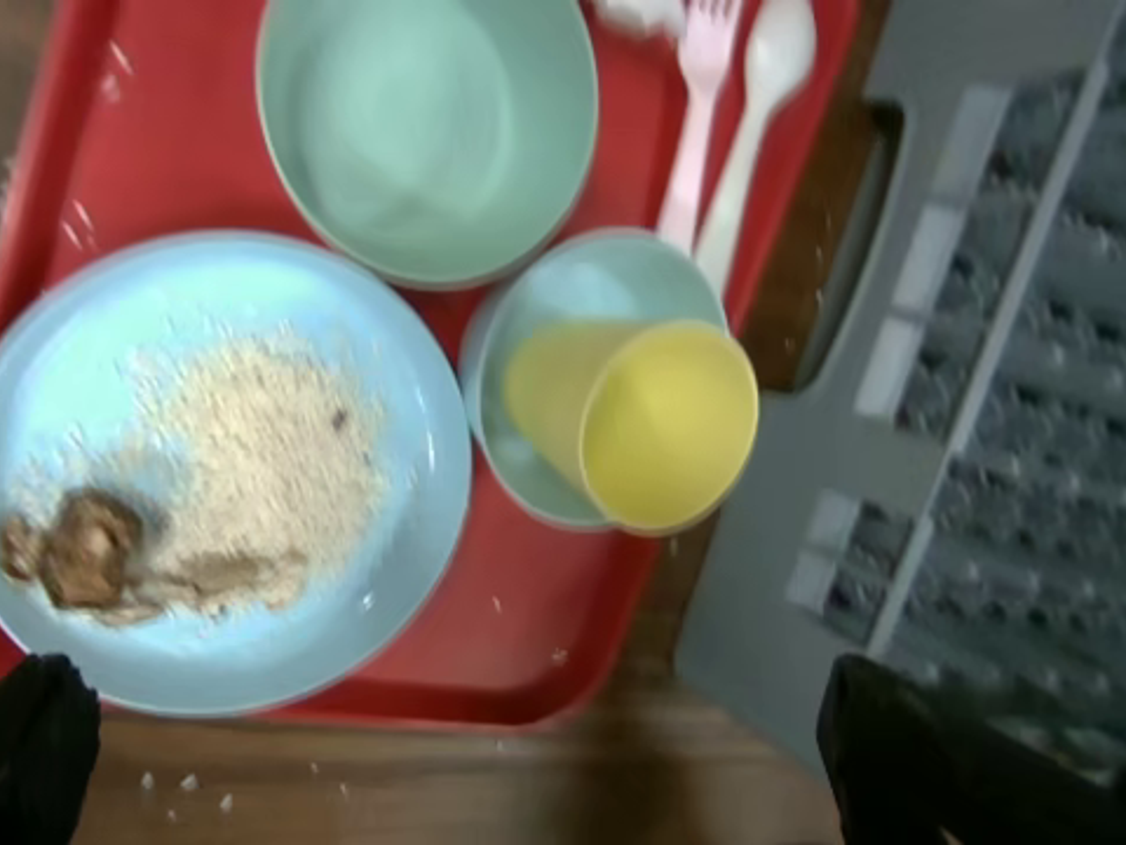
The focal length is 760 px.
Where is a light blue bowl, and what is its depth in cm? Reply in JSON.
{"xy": [188, 289], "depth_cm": 27.3}
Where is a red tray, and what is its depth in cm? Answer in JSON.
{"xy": [141, 144], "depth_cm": 26.2}
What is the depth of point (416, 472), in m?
0.33
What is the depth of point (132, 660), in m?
0.29
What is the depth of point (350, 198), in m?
0.29
